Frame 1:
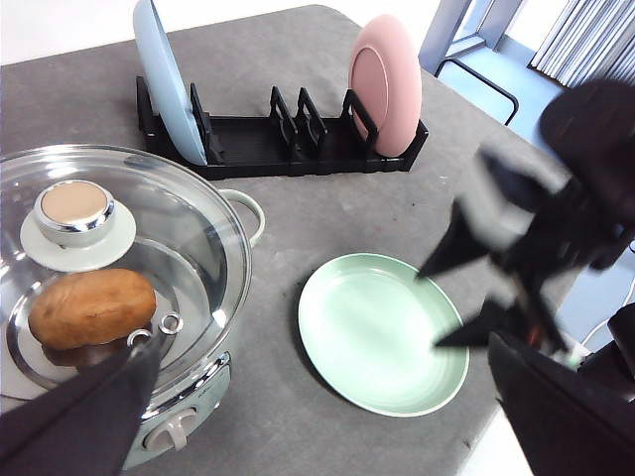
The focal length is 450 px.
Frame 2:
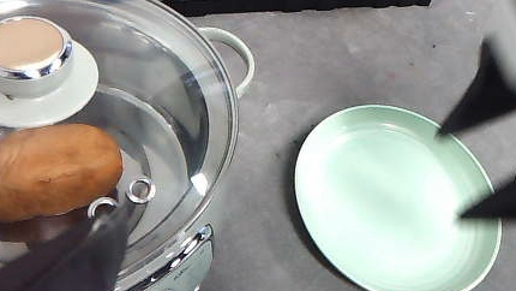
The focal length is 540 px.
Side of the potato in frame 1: left.
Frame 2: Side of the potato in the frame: left.
